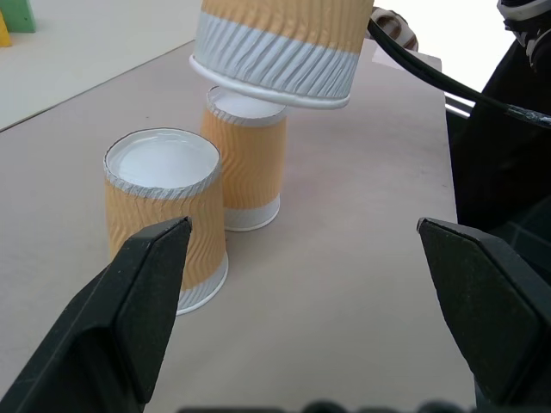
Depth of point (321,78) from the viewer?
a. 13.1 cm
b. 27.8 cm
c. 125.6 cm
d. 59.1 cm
a. 13.1 cm
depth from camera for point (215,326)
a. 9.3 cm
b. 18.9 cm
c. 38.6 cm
b. 18.9 cm
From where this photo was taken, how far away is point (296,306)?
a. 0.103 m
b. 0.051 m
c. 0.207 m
c. 0.207 m
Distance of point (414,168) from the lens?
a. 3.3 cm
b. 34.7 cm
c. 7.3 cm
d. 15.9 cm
b. 34.7 cm
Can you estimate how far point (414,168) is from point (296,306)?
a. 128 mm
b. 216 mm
b. 216 mm
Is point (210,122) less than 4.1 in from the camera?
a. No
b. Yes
a. No
